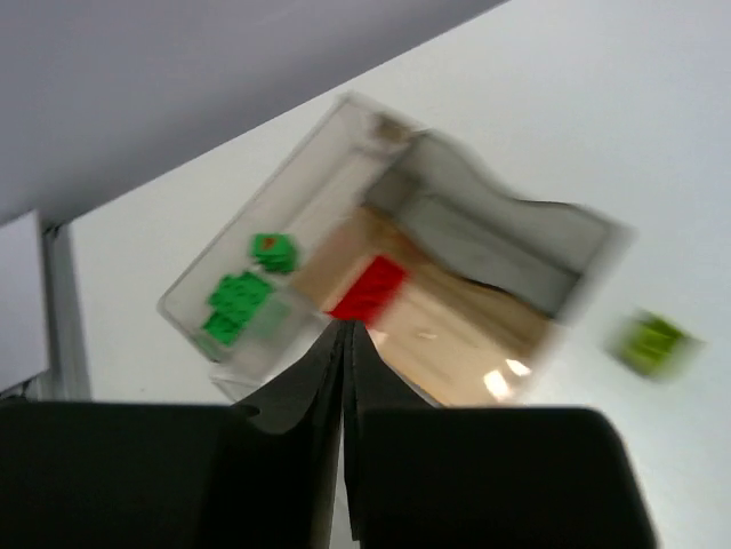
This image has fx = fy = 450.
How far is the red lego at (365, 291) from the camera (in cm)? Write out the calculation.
True size ≈ 2.8 cm
Endpoints: (355, 282), (384, 306)
Size in pixels = √((384 − 355)² + (306 − 282)²) = 38 px
Depth = focal length × true size ÷ size in pixels = 450 × 2.8 ÷ 38 = 33.2 cm
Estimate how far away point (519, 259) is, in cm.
33.6
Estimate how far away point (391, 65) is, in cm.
44.1
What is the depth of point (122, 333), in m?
0.39
